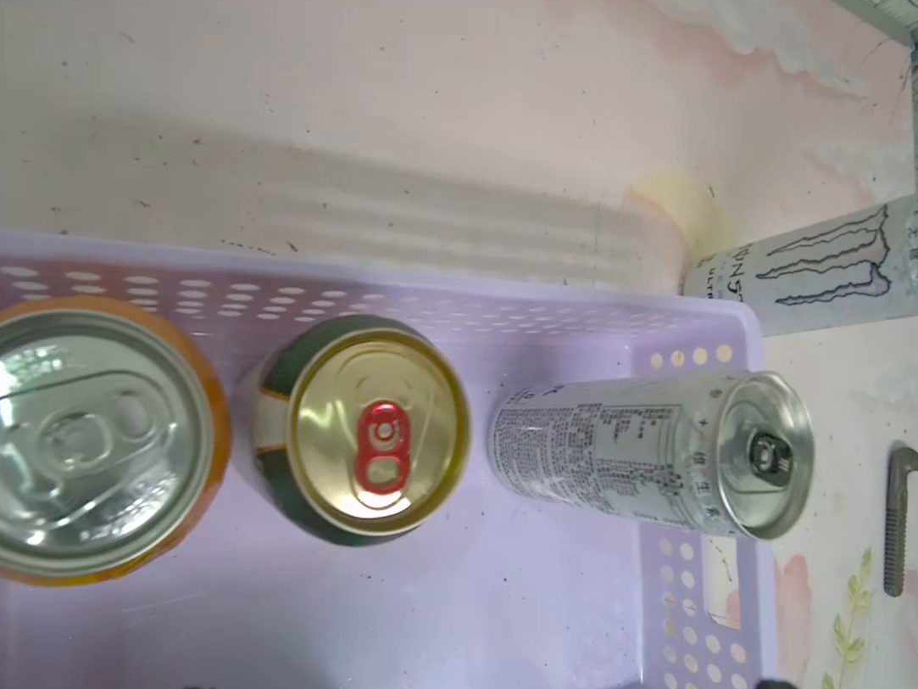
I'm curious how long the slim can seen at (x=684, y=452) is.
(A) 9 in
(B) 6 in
B
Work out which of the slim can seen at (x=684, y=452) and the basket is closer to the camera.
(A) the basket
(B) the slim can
B
